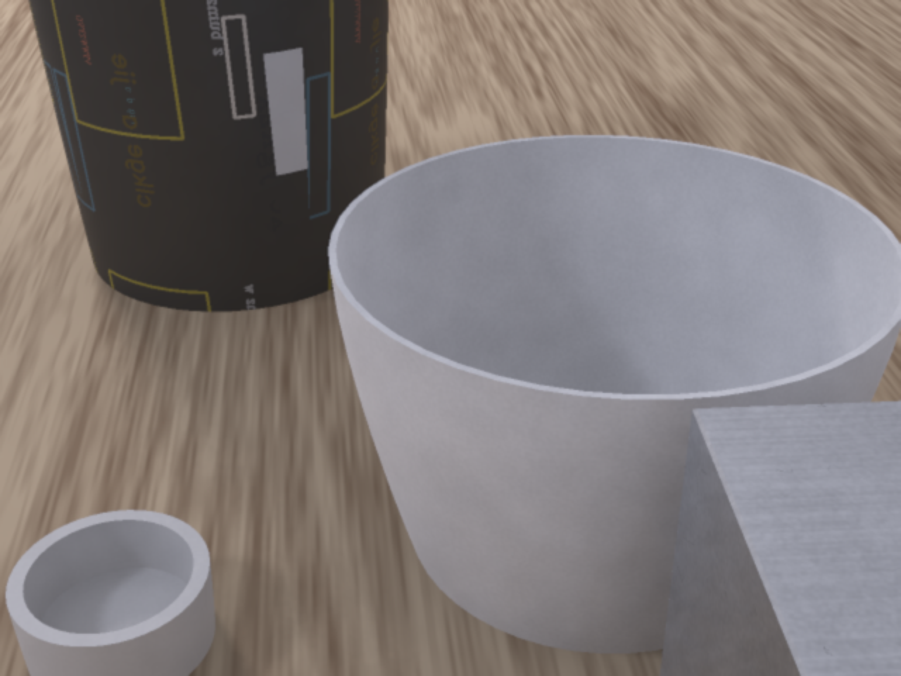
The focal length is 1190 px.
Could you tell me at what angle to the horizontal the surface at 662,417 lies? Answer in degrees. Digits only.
85
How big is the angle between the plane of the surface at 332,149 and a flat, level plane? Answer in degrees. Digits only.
87
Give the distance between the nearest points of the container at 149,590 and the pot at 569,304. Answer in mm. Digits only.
38
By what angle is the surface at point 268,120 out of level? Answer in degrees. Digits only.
87
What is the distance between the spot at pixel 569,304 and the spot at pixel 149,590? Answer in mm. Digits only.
121
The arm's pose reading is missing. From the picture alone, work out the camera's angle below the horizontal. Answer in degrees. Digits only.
31
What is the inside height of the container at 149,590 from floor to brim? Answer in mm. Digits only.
13
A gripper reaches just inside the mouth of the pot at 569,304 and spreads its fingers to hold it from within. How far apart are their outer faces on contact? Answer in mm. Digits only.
108
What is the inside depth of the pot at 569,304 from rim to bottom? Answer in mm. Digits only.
67
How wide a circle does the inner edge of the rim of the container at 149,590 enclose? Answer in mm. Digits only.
32
